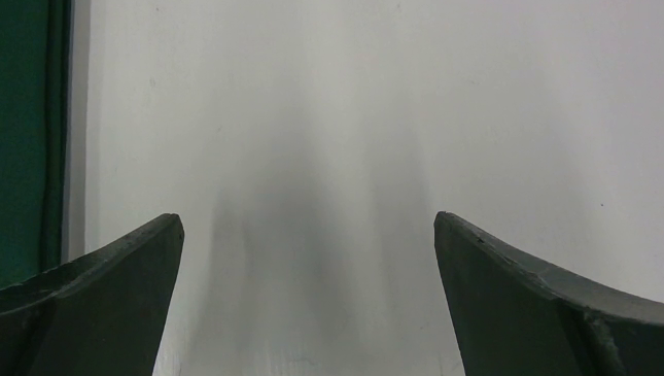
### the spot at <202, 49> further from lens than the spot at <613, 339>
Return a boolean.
True

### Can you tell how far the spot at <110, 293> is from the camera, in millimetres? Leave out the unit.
95

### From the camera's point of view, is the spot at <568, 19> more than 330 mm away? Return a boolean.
False

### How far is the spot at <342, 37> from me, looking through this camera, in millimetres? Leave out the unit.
208

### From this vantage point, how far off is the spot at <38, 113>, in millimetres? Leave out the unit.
173

